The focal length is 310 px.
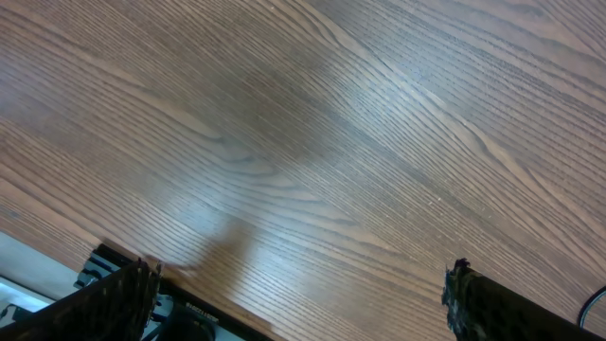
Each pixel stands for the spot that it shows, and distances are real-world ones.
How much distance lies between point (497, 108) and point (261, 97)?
251 mm

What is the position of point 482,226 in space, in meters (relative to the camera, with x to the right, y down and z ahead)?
(0.212, 0.066, 0.364)

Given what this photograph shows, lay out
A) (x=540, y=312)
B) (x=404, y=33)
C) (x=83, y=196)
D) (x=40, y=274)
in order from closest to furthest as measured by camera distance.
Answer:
(x=540, y=312) → (x=404, y=33) → (x=83, y=196) → (x=40, y=274)

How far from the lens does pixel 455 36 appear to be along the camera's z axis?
1.001 ft

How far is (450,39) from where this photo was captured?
30.6 cm

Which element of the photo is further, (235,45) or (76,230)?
(76,230)

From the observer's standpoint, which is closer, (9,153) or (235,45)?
(235,45)

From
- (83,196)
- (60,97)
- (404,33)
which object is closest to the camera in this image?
(404,33)

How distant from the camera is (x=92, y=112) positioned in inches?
13.33

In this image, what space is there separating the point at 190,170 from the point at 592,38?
0.439 metres

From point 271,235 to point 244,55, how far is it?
0.680ft

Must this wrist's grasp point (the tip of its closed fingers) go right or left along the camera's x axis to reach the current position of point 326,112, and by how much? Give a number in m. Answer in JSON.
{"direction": "right", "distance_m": 0.024}

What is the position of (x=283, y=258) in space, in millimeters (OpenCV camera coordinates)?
(-26, 108, 385)

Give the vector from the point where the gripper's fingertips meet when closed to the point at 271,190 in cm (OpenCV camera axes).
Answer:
(-3.8, -1.1, 26.4)

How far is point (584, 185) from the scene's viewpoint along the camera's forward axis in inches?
13.58

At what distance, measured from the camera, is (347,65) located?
0.316 meters

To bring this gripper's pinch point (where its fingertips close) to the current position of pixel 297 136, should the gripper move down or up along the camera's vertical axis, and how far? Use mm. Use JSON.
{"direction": "up", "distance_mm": 72}

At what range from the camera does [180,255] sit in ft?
1.275

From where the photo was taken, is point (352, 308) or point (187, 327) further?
point (352, 308)

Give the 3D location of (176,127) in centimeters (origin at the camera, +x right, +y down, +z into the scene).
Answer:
(-14.2, -4.9, 34.0)

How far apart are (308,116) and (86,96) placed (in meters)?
0.244

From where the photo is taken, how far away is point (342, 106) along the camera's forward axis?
32.8cm

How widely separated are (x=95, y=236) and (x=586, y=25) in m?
0.592

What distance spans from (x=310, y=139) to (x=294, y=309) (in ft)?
0.751

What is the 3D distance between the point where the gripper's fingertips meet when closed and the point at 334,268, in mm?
307

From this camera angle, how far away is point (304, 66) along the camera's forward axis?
31.8cm

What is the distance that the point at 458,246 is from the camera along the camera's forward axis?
1.221 feet
